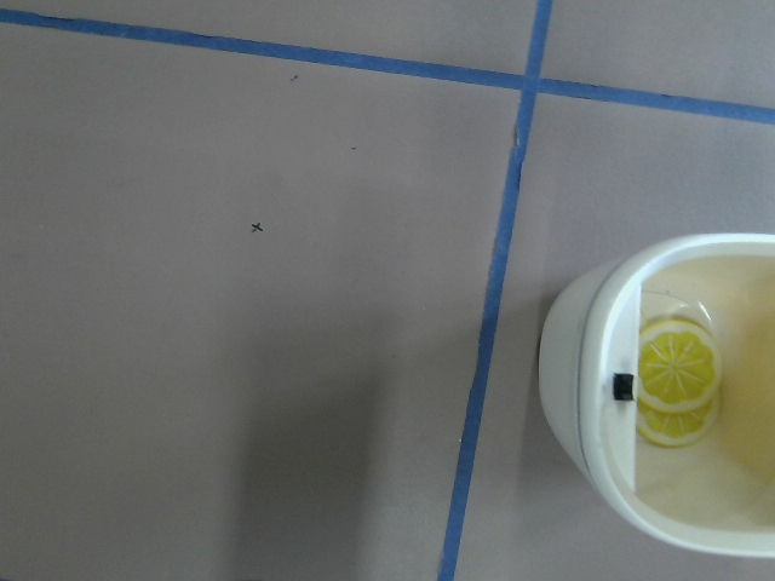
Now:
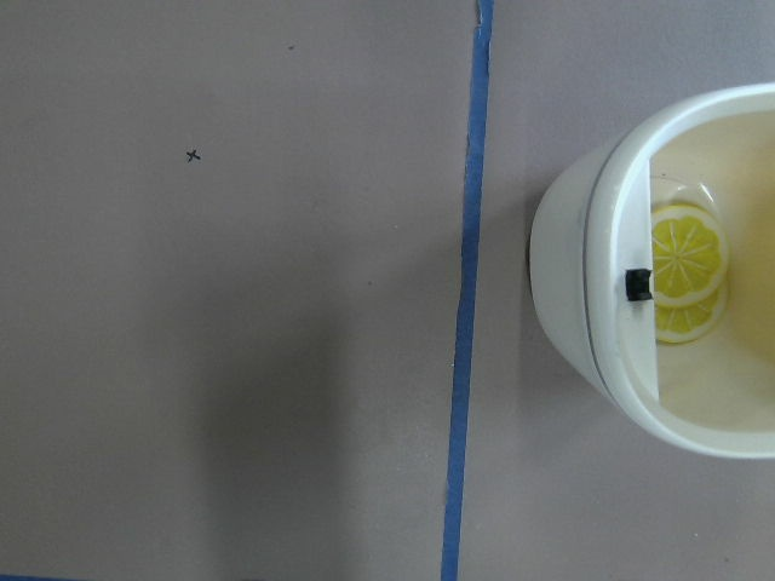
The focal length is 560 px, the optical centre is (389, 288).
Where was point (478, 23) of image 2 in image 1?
[514, 145]
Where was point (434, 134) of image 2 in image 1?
[466, 233]
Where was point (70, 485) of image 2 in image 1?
[99, 506]
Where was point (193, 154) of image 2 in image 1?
[257, 226]
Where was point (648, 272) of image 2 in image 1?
[632, 377]
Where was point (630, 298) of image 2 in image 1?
[616, 397]
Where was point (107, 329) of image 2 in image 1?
[158, 367]
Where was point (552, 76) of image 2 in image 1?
[574, 196]
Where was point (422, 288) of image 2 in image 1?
[440, 366]
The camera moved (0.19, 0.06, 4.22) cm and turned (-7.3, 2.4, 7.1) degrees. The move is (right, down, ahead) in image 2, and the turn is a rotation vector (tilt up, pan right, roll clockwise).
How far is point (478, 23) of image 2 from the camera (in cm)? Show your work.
In image 1: (514, 145)
Lens distortion: small
Corrected for the turn = (514, 145) rotated by (7.3, -2.4, -7.1) degrees = (471, 54)
Disparity in y = 54 − 23 = 31 px
Pixels from centre = 54 − 288 = -234 px
Depth = (focal length × move down − pixels from centre × move ahead) ÷ disparity = (560 × 0.06 − (-234) × 4.22) ÷ 31 = (33.6 − (-987.48)) ÷ 31 = 1021.08 ÷ 31 = 32.9 cm
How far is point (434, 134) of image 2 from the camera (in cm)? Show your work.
In image 1: (466, 233)
Lens distortion: small
Corrected for the turn = (466, 233) rotated by (7.3, -2.4, -7.1) degrees = (432, 152)
Disparity in y = 152 − 134 = 18 px
Pixels from centre = 152 − 288 = -136 px
Depth = (focal length × move down − pixels from centre × move ahead) ÷ disparity = (560 × 0.06 − (-136) × 4.22) ÷ 18 = (33.6 − (-573.92)) ÷ 18 = 607.52 ÷ 18 = 33.8 cm
